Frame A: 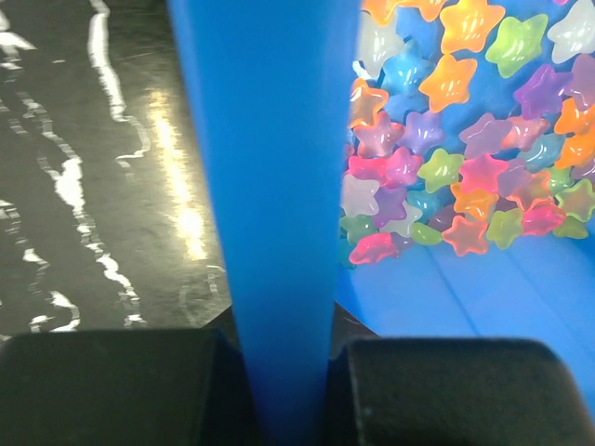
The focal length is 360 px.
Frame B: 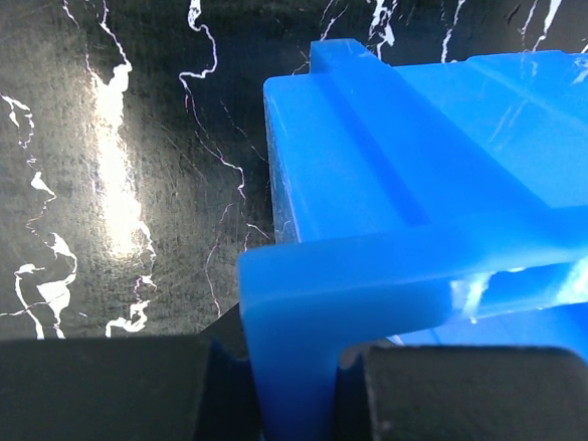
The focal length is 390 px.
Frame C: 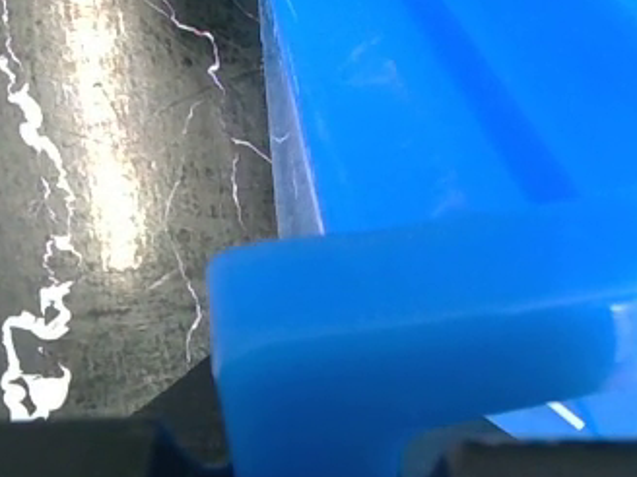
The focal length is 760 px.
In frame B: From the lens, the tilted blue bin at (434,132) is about 9.2cm away.
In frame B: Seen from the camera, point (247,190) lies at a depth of 21.4cm.
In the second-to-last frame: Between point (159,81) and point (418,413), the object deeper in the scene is point (159,81).
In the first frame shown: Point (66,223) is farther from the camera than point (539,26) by 7.1cm.
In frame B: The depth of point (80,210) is 19.3cm.
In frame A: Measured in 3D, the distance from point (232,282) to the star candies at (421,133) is 13.1cm.
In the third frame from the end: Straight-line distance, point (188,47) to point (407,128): 13.4cm.
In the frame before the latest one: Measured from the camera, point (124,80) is 17.4cm away.
